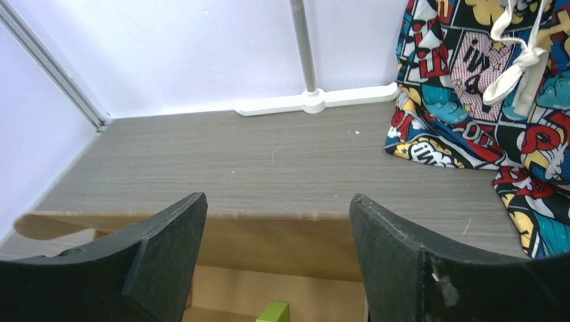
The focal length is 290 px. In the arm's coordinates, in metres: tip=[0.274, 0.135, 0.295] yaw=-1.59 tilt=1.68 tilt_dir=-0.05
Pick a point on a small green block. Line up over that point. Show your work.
Small green block: at (277, 308)
Where the gripper would land: below the image
Error right in the image: about -0.065 m
Error up in the image: about 0.042 m
Image right, in the arm's axes = (cos(yaw), sin(yaw)) = (cos(-1.59), sin(-1.59)) = (-0.019, -1.000)
Image up, in the arm's axes = (-sin(yaw), cos(yaw)) = (1.000, -0.019)
Move = error right * image right + error up * image up = -0.065 * (-0.019, -1.000) + 0.042 * (1.000, -0.019) = (0.043, 0.064) m
Goal = tip + move = (0.274, 0.135) + (0.043, 0.064) = (0.317, 0.199) m
Length of the move = sqrt(0.043^2 + 0.064^2) = 0.077 m
Already lined up (within 0.02 m)? 0.077 >= 0.02, so no
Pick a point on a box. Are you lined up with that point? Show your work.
Box: at (258, 261)
Where the gripper would land: below the image
Error right in the image: about -0.076 m
Error up in the image: about 0.079 m
Image right, in the arm's axes = (cos(yaw), sin(yaw)) = (cos(-1.59), sin(-1.59)) = (-0.019, -1.000)
Image up, in the arm's axes = (-sin(yaw), cos(yaw)) = (1.000, -0.019)
Move = error right * image right + error up * image up = -0.076 * (-0.019, -1.000) + 0.079 * (1.000, -0.019) = (0.080, 0.074) m
Goal = tip + move = (0.274, 0.135) + (0.080, 0.074) = (0.354, 0.209) m
Length of the move = sqrt(0.080^2 + 0.074^2) = 0.109 m
Lined up (within 0.02 m)? 0.109 >= 0.02, so no
